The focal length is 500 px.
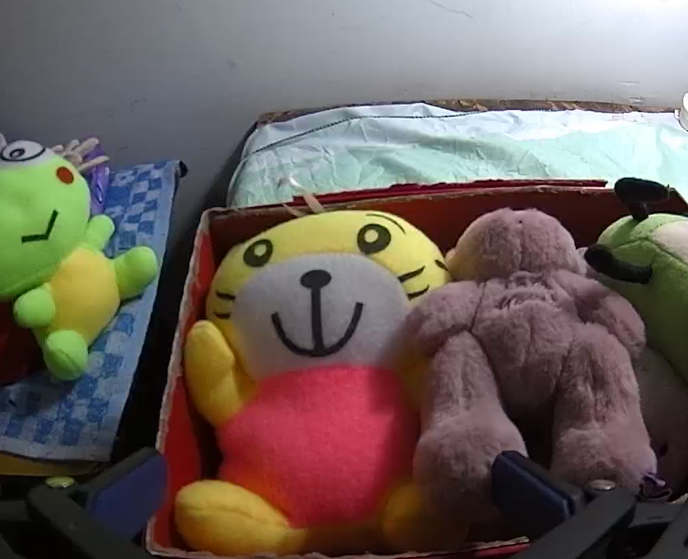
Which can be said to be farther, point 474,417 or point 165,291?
point 165,291

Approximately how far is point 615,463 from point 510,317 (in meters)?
0.071

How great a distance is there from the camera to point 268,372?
0.691ft

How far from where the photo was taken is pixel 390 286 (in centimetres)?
21.6

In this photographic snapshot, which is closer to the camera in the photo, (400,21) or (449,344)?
(449,344)

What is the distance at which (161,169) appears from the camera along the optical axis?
1.940 feet

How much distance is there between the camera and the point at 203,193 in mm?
738

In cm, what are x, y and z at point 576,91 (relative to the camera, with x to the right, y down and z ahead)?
(33.7, -28.3, 64.3)

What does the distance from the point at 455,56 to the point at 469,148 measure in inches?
6.77

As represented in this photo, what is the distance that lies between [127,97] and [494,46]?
50.0 cm

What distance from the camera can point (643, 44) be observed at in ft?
1.907

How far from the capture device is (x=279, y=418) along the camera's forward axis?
0.655ft

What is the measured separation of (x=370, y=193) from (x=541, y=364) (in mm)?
143

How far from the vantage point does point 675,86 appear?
2.047ft

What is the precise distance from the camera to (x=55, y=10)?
51.2 centimetres

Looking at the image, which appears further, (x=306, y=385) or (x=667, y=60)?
(x=667, y=60)

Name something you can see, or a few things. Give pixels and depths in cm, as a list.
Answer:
- green frog plush [44,263]: 33.9 cm
- purple plush [528,343]: 18.0 cm
- red box [179,357]: 20.6 cm
- blue checked cloth [98,383]: 37.2 cm
- yellow tiger plush [313,350]: 20.6 cm

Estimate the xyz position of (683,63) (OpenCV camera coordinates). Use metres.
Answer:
(0.523, -0.352, 0.594)
